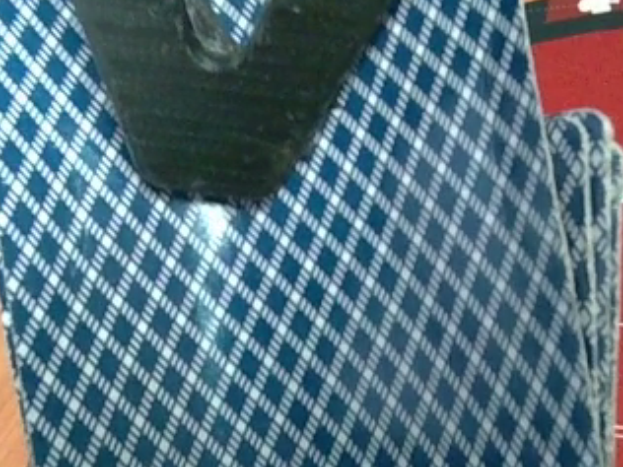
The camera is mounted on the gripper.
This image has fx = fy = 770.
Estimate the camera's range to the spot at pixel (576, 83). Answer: 31.0 cm
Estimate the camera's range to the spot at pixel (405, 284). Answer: 6.9 cm
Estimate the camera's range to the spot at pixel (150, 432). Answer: 6.9 cm
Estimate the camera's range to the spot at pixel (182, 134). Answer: 6.9 cm
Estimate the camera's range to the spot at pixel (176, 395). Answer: 6.9 cm
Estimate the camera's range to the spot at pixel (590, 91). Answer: 30.5 cm
